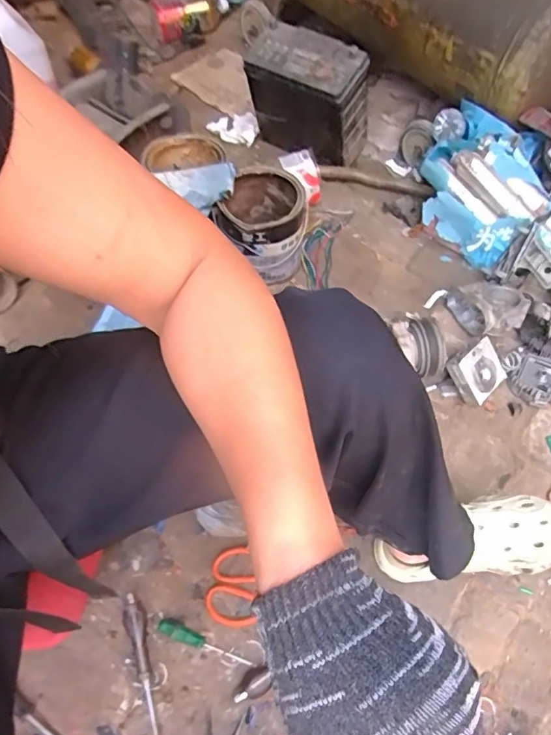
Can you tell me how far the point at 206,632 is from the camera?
67.2 cm

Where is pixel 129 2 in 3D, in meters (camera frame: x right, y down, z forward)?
(-0.399, -1.018, 1.602)

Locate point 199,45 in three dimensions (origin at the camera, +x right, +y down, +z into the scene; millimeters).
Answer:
(-194, -862, 1501)

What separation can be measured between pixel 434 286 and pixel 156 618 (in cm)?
79.0

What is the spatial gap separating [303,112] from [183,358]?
1089 mm

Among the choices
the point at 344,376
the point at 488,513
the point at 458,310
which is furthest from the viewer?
the point at 458,310

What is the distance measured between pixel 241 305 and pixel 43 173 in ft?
0.371

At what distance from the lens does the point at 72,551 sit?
46.3cm

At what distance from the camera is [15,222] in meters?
0.243

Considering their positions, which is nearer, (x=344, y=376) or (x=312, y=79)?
(x=344, y=376)

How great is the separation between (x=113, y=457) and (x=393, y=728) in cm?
31.0

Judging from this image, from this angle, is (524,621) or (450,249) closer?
(524,621)

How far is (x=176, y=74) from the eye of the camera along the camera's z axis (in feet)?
4.763

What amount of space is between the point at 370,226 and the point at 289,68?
342 mm

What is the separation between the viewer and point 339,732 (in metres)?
0.170

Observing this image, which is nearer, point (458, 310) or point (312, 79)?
point (458, 310)

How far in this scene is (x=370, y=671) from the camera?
0.175 m

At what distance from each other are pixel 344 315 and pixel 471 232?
0.737 meters

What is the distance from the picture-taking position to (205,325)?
0.298 m

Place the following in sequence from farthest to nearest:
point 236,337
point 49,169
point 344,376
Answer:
point 344,376 → point 236,337 → point 49,169

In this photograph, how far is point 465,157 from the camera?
97.8 centimetres

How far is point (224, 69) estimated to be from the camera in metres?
1.438

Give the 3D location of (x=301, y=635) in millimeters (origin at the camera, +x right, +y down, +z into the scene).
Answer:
(11, 112, 190)
